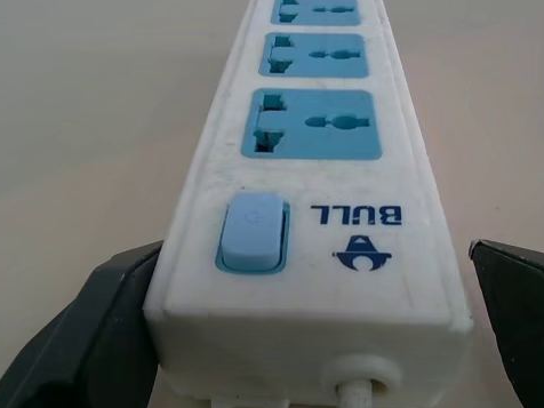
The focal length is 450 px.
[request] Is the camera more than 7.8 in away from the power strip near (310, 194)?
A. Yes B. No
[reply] B
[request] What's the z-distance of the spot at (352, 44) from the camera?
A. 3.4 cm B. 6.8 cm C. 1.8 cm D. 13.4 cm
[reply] D
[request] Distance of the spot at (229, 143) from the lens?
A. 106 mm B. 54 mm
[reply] A
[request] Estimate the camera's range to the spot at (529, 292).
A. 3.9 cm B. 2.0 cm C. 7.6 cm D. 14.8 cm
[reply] C
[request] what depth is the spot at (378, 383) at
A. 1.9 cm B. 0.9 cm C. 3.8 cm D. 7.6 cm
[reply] D
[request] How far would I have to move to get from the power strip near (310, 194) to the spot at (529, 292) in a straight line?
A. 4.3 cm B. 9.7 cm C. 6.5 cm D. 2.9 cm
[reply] A
